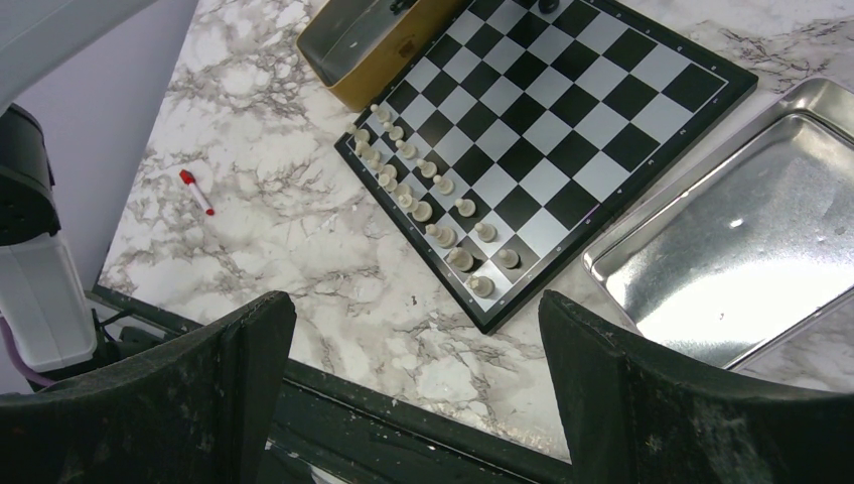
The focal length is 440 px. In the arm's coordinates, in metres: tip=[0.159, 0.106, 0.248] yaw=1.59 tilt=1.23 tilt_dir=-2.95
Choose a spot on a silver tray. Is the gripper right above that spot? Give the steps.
Silver tray: pixel (721, 262)
Where the gripper would land: (559, 349)
Offset right in the image ≈ 0.120 m
Offset up in the image ≈ 0.054 m
Image right, in the arm's axes = (cos(yaw), sin(yaw)) = (cos(1.59), sin(1.59)) = (-0.019, 1.000)
Image up, in the arm's axes = (-sin(yaw), cos(yaw)) = (-1.000, -0.019)
Move = offset right · image right + offset up · image up = 0.120 · (-0.019, 1.000) + 0.054 · (-1.000, -0.019) = (-0.056, 0.119) m
Target = tip + move = (0.159, 0.106) + (-0.056, 0.119) = (0.103, 0.225) m
Length of the move = √((-0.056)² + 0.119²) = 0.132 m
Lined up (within 0.02 m)? 0.132 ≥ 0.02, so no
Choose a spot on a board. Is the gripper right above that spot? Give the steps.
Board: pixel (553, 105)
Where the gripper would land: (559, 349)
Offset right in the image ≈ 0.020 m
Offset up in the image ≈ 0.208 m
Image right, in the arm's axes = (cos(yaw), sin(yaw)) = (cos(1.59), sin(1.59)) = (-0.019, 1.000)
Image up, in the arm's axes = (-sin(yaw), cos(yaw)) = (-1.000, -0.019)
Move = offset right · image right + offset up · image up = 0.020 · (-0.019, 1.000) + 0.208 · (-1.000, -0.019) = (-0.208, 0.016) m
Target = tip + move = (0.159, 0.106) + (-0.208, 0.016) = (-0.049, 0.122) m
Length of the move = √((-0.208)² + 0.016²) = 0.209 m
Lined up (within 0.02 m)? 0.209 ≥ 0.02, so no
